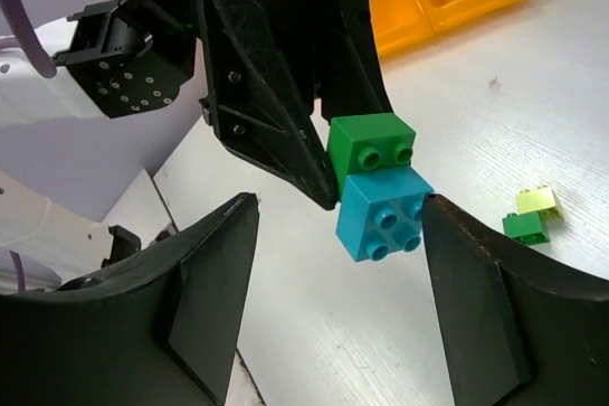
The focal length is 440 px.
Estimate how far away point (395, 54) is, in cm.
61.4
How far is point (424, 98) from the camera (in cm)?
54.9
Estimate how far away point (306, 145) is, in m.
0.186
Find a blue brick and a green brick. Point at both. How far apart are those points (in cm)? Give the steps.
Blue brick: pixel (380, 209), depth: about 16.7 cm
Green brick: pixel (368, 142), depth: about 17.3 cm
Offset across the image: about 2.6 cm
Depth offset = 17.3 - 16.7 = 0.6 cm
Total distance = sqrt(offset across the image^2 + depth offset^2) = sqrt(2.6^2 + 0.6^2) = 2.7 cm
